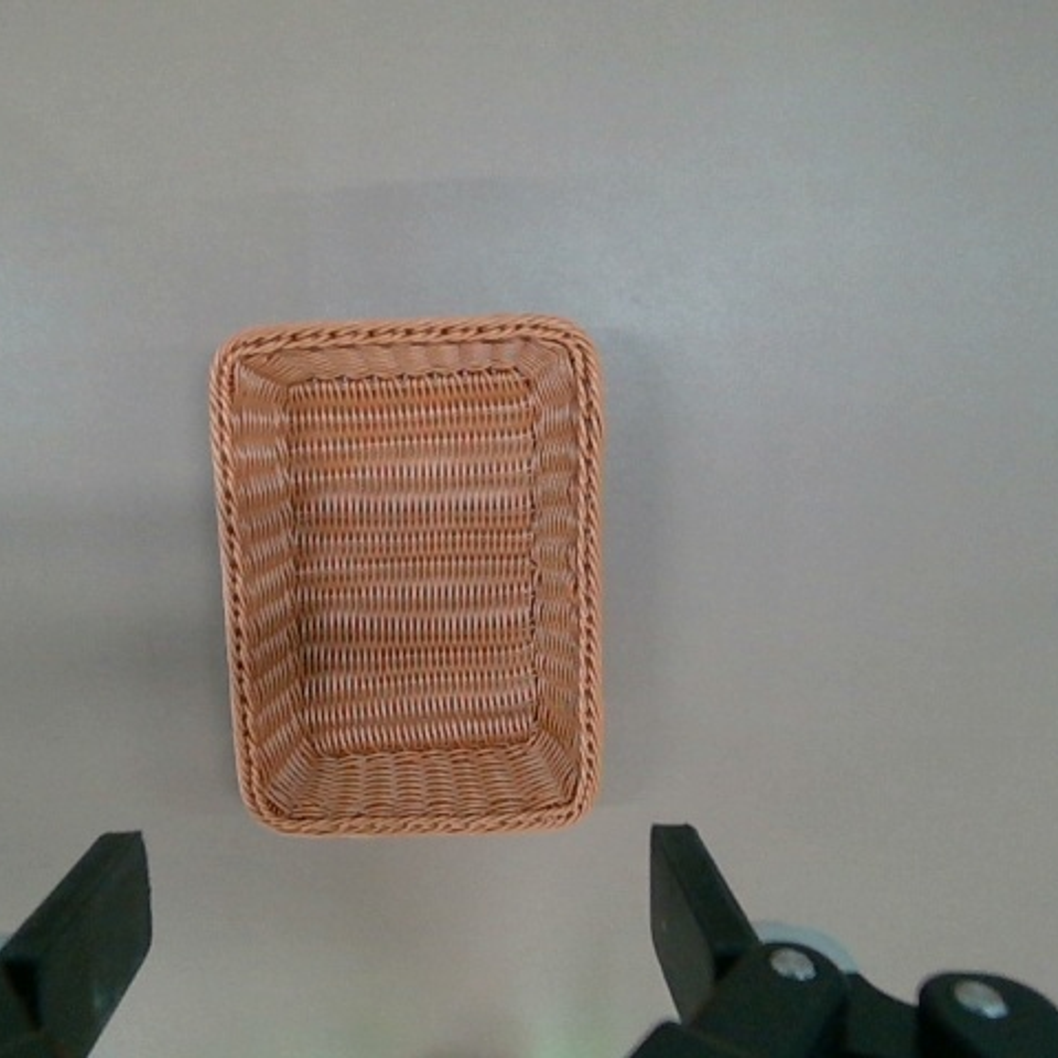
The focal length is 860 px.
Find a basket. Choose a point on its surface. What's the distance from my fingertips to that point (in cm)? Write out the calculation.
Where the fingertips would meet: at (400, 843), depth ≈ 16.4 cm
Basket: at (404, 461), depth ≈ 59.9 cm
Forward = object depth − fingertip depth = 59.9 − 16.4 = 43.5 cm
Right of the fingertips ≈ -2.6 cm
Down from the fingertips ≈ -10.9 cm
Total distance = √(forward² + right² + down²) = √(43.5² + (-2.6)² + (-10.9)²) = 44.9 cm
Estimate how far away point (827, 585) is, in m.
0.608
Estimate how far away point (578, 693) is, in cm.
57.5
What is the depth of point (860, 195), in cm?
56.3
